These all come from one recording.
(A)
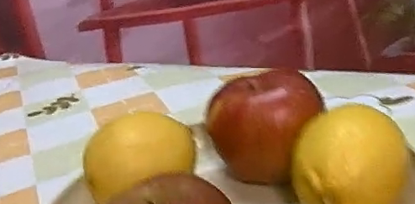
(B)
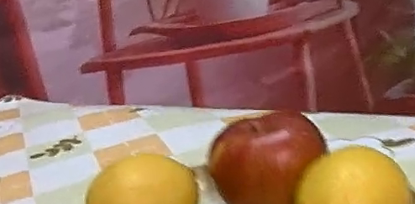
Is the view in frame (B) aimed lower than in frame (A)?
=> no
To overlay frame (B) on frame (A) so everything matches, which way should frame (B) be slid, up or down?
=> up
